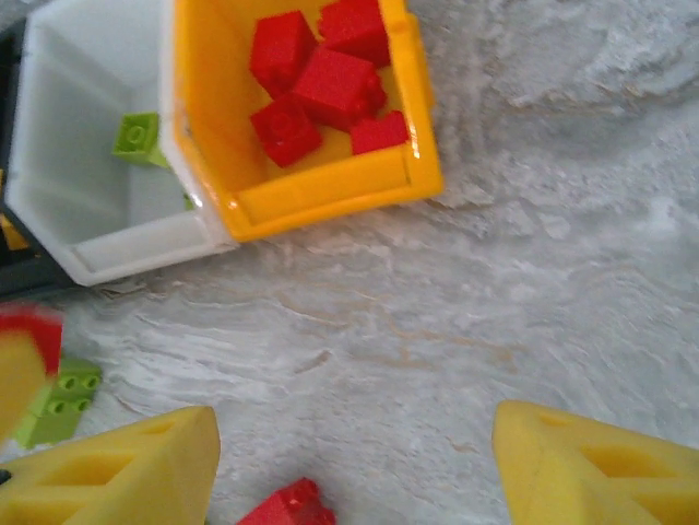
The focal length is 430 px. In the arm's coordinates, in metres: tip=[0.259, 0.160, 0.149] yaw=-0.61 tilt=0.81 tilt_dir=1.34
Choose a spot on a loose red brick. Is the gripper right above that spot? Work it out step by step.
Loose red brick: pixel (286, 506)
Going straight down, the gripper lands at: (453, 404)
Gap right in the picture ~ -0.075 m
Gap up in the picture ~ -0.044 m
Picture right, in the arm's axes = (cos(yaw), sin(yaw)) = (cos(-0.61), sin(-0.61)) = (0.820, -0.573)
Picture up, in the arm's axes = (-sin(yaw), cos(yaw)) = (0.573, 0.820)
Move = gap right * picture right + gap up * picture up = -0.075 * (0.820, -0.573) + (-0.044) * (0.573, 0.820) = (-0.087, 0.007) m
Goal = tip + move = (0.259, 0.160) + (-0.087, 0.007) = (0.172, 0.167) m
Distance to move = sqrt((-0.087)**2 + 0.007**2) = 0.087 m
Lined up (within 0.02 m)? 0.087 >= 0.02, so no
